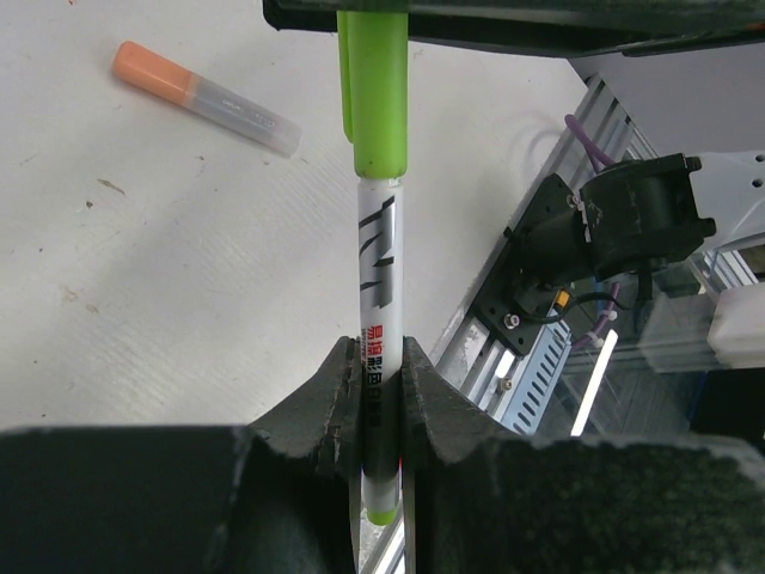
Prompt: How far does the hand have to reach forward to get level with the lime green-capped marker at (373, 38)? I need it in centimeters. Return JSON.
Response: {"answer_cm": 0.9}

